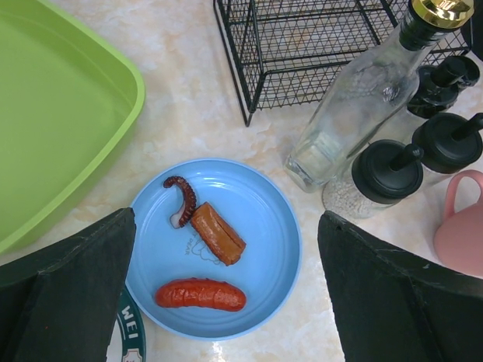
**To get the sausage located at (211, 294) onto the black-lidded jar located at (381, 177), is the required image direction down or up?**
Up.

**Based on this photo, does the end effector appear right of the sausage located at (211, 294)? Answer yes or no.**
Yes.

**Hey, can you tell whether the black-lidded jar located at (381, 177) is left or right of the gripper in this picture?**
Right.

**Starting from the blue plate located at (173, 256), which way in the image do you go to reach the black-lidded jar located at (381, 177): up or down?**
Up.

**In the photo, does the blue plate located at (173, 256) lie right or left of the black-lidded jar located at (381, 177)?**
Left.

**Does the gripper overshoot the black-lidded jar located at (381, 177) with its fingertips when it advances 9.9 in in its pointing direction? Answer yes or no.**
Yes.

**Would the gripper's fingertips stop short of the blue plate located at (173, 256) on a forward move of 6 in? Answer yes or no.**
No.

